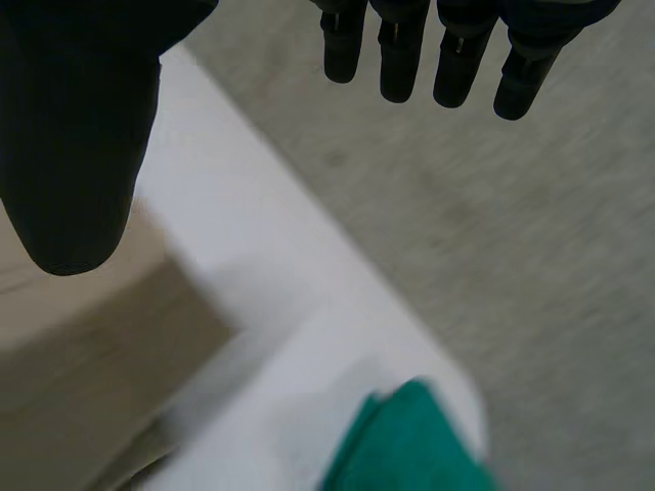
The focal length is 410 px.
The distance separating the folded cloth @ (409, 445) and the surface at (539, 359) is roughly 0.413m.
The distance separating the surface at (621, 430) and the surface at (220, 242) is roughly 0.651m.
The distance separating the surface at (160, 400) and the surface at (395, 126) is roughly 0.492m.
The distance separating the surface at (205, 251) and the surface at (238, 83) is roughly 0.415m.
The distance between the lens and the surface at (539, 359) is 0.615m.
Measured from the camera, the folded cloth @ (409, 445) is 0.300m away.
